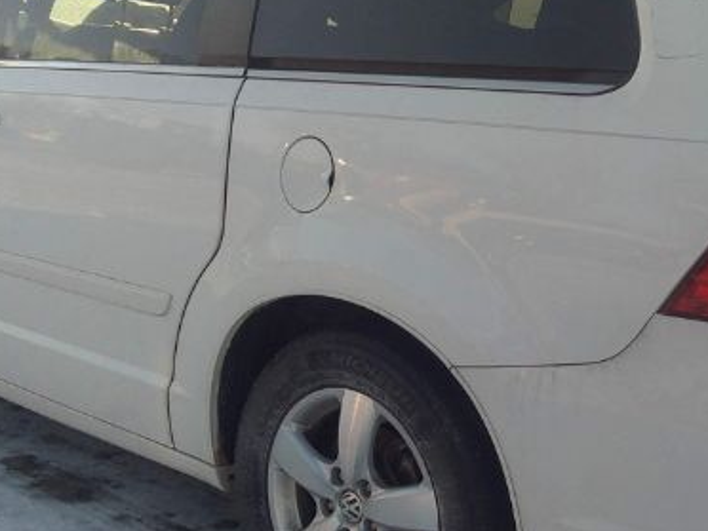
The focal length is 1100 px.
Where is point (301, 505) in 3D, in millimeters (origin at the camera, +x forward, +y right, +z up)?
(2492, -119, -549)

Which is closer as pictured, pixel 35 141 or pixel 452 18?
pixel 452 18

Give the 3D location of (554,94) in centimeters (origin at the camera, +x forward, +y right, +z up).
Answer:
(194, 36, 30)

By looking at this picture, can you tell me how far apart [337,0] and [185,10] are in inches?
19.2

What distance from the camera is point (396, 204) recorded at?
211 cm

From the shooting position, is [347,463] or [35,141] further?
[35,141]

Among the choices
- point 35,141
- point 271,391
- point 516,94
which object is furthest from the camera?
point 35,141

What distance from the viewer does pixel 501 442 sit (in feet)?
6.51

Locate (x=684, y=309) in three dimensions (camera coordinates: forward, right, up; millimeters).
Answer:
(1743, 535, -71)

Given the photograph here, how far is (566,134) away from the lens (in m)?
1.89

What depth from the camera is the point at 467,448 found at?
2.08 m

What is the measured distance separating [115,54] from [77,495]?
132cm

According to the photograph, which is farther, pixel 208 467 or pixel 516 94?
pixel 208 467

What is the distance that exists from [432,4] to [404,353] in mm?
696

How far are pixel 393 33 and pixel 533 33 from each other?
34 cm

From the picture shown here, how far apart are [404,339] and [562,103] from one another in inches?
22.7

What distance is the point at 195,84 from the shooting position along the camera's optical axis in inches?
101

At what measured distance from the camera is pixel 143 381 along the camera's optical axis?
274 centimetres

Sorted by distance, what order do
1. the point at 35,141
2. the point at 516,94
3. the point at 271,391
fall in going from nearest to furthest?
1. the point at 516,94
2. the point at 271,391
3. the point at 35,141

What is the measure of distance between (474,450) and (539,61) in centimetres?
74

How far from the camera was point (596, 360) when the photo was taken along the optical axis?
1836mm

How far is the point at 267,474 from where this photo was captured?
247 cm

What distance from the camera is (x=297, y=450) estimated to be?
94.3 inches
